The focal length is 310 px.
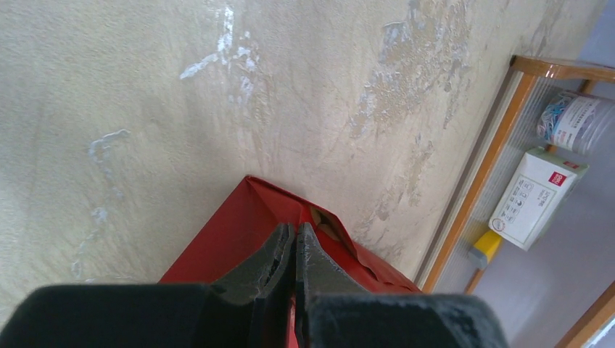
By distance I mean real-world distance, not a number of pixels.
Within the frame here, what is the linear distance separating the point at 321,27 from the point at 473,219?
0.328 metres

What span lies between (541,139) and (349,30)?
0.987ft

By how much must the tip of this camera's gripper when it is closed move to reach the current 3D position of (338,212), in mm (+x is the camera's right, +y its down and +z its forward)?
(28, 4, 94)

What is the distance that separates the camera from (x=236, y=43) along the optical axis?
13.7 centimetres

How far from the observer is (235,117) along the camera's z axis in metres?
0.154

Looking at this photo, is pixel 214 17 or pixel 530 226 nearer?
pixel 214 17

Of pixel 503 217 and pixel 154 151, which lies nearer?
pixel 154 151

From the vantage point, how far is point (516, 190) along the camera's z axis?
0.374 meters

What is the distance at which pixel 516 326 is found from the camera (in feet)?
1.643

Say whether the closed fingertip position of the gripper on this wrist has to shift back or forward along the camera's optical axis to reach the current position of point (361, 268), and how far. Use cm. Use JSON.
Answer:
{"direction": "forward", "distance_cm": 2.9}

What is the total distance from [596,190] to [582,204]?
24 mm

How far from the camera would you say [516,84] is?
28.0 centimetres

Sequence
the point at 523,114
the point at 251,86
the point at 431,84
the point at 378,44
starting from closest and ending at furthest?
the point at 251,86, the point at 378,44, the point at 431,84, the point at 523,114

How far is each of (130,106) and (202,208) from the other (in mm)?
65

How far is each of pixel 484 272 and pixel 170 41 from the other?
584 millimetres

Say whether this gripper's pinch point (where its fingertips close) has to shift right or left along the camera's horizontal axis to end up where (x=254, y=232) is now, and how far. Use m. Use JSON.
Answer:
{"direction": "left", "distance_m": 0.023}

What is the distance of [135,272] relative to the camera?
166 millimetres

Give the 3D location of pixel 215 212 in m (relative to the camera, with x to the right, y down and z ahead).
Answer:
(-0.054, 0.020, 0.175)

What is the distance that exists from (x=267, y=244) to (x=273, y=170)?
0.080 meters

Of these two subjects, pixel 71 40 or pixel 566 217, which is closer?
pixel 71 40

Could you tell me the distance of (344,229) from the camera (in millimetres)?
173

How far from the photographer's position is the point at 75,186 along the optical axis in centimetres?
12.9

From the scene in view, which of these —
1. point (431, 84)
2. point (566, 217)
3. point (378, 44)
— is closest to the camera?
point (378, 44)

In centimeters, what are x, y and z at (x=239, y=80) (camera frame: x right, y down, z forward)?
(-3.4, -4.5, 14.6)

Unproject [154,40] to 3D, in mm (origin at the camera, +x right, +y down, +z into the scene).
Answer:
(-61, -52, 119)

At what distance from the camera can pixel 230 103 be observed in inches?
5.88

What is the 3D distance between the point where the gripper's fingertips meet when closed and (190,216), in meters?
0.061
